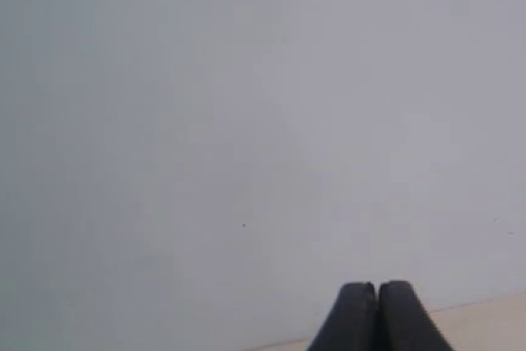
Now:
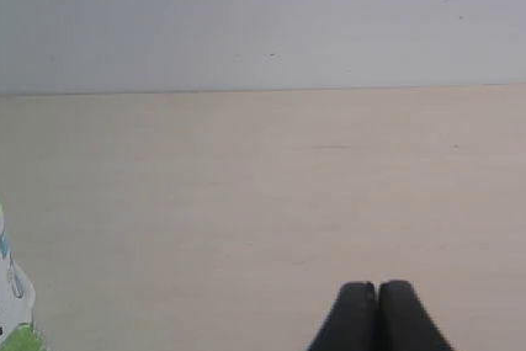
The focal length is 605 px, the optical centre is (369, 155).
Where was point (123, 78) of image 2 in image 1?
[219, 347]
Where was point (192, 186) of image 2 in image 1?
out of view
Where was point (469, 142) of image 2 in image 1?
out of view
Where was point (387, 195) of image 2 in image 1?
out of view
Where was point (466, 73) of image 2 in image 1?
out of view
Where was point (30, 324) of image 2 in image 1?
out of view
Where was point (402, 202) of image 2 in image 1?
out of view
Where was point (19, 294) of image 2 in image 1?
out of view
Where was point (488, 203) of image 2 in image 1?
out of view
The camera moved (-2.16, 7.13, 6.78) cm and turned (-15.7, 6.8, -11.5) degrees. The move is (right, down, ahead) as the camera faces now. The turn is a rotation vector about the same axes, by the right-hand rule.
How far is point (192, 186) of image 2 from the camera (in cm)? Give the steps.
Same point in image 1: out of view, so can't triangulate
Estimated depth ~ 56.5 cm
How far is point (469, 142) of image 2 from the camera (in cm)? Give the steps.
Same point in image 1: out of view, so can't triangulate
Estimated depth ~ 62.9 cm
